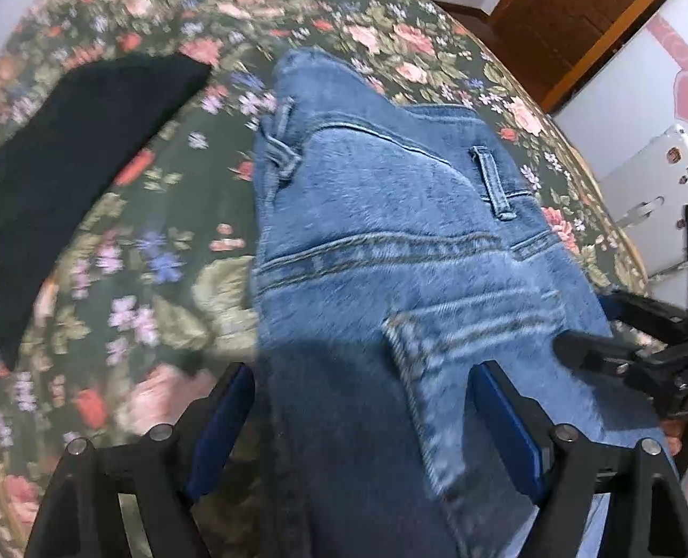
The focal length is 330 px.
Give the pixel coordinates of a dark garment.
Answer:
(69,149)

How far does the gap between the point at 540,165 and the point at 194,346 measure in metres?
0.356

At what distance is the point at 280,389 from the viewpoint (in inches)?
3.97

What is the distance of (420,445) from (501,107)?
358mm

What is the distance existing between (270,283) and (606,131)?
4.828 feet

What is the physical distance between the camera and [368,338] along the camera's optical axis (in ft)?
0.319

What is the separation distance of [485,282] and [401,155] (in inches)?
2.32

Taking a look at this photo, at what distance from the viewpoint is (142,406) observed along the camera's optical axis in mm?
111

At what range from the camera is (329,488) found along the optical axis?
0.087 m

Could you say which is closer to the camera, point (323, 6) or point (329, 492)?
point (329, 492)

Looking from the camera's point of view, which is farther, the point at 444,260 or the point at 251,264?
the point at 251,264

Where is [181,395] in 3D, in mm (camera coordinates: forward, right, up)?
(118, -69, -48)

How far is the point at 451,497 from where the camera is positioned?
8.6 centimetres

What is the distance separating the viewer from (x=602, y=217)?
0.302 m

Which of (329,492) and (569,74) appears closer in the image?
(329,492)

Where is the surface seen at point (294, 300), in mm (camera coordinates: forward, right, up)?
(105, -16, -7)

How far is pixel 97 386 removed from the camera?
0.363 ft

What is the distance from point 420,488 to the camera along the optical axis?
0.279ft
